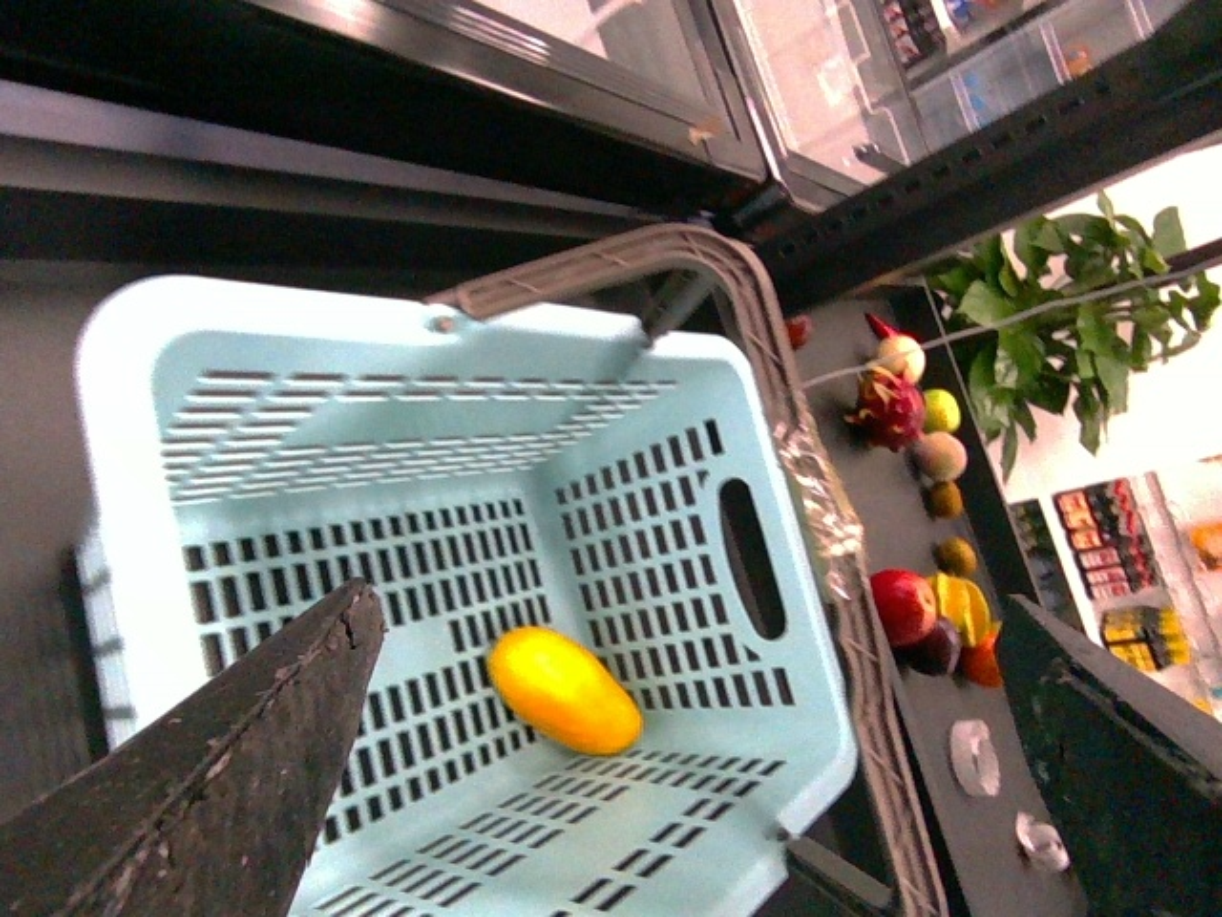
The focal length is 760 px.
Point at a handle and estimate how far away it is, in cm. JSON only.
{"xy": [728, 268], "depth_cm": 27.6}
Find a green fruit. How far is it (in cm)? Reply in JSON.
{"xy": [944, 419], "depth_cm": 131.5}
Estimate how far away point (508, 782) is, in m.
0.50
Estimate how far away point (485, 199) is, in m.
0.55
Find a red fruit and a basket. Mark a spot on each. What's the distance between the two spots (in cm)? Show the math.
Red fruit: pixel (905, 600), depth: about 96.6 cm
Basket: pixel (548, 467), depth: about 57.7 cm
Gap across the image: about 45.5 cm
Depth gap = 96.6 - 57.7 = 38.9 cm
Straight-line distance = sqrt(gap across the image^2 + depth gap^2) = sqrt(45.5^2 + 38.9^2) = 59.9 cm
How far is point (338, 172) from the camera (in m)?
0.46
